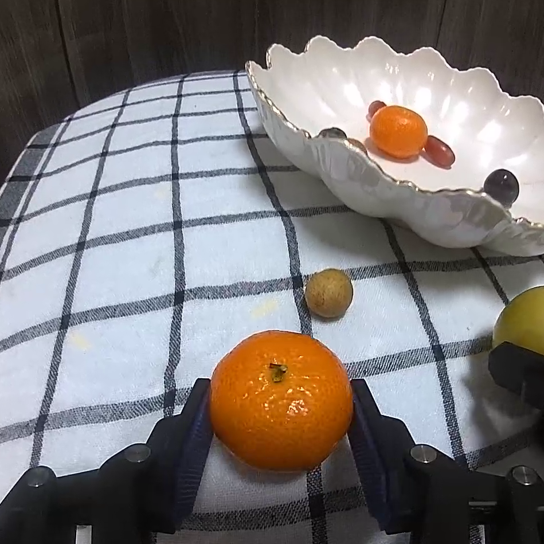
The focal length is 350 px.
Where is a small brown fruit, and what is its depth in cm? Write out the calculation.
Location: (329, 289)
Opposite edges: (304, 293), (352, 293)
Span in the image = 352 - 304 = 48 px
Physical span ≈ 2.2 cm
Depth = focal length * physical span / span in the image = 350 * 2.2 / 48 = 16.0 cm
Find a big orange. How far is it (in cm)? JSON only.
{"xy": [282, 403], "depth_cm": 9.2}
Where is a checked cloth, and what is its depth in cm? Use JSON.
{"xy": [148, 232], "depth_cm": 19.6}
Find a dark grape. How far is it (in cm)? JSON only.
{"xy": [501, 183], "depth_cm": 20.9}
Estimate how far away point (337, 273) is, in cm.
16.1
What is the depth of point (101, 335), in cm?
15.3
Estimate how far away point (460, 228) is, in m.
0.144
